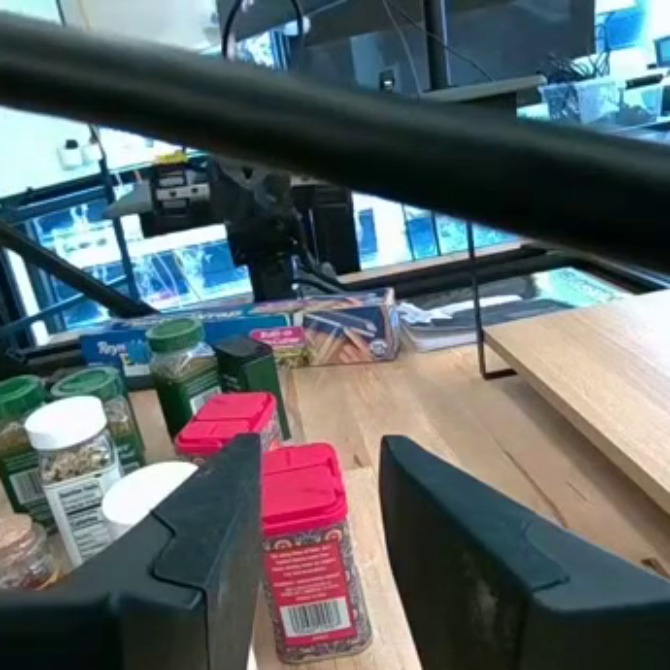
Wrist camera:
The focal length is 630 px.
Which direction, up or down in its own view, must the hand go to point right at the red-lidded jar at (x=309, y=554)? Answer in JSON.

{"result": "down"}

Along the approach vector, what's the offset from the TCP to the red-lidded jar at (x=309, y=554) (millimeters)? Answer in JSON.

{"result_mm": 130}

